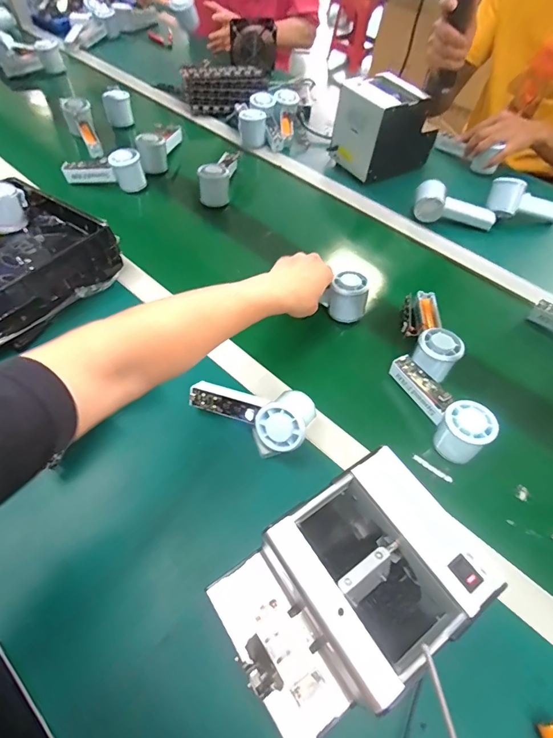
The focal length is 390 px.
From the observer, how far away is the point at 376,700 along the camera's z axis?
230 millimetres

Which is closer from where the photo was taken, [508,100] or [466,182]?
[466,182]

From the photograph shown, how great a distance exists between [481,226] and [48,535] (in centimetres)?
83.6

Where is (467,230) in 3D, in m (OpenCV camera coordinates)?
(0.370, -0.267, 0.751)

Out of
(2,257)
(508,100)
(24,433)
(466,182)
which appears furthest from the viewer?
(508,100)

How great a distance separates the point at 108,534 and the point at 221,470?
0.141 m

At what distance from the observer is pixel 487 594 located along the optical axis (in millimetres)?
263

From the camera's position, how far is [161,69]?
124.7 centimetres

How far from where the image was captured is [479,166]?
847 millimetres

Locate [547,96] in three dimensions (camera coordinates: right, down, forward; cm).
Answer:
(63.6, -64.0, 91.3)

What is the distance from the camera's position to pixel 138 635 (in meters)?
0.392

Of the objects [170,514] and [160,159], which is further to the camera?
[160,159]

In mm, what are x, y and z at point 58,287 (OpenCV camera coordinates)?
(-300, -112, 534)

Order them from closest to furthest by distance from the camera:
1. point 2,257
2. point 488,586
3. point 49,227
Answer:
point 488,586, point 2,257, point 49,227

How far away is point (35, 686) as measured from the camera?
36.8cm

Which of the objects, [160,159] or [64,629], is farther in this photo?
[160,159]

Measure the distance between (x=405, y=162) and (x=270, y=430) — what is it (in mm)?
688

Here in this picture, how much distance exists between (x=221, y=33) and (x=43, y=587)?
1.320m

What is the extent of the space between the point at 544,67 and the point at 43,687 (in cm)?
138.3

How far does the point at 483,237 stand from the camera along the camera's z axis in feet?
2.450

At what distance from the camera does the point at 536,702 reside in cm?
35.6

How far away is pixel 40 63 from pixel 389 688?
4.751ft

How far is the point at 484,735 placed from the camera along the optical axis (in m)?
0.346
